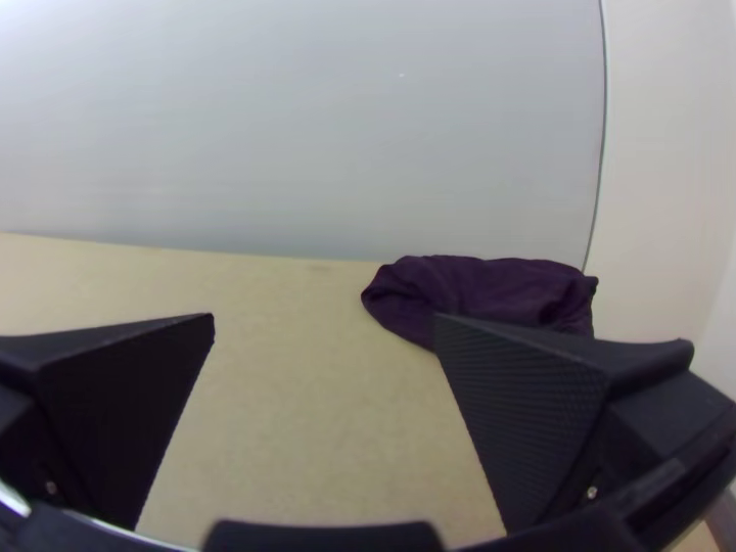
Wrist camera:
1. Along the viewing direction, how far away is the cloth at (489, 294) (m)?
Looks like 0.396 m.
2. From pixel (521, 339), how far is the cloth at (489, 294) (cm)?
roughly 34.6 cm
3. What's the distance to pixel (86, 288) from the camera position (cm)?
Around 37.3 cm.
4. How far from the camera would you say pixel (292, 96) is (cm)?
That's 51.1 cm.
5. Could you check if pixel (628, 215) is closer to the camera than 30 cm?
Nope.
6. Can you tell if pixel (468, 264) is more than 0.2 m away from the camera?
Yep.
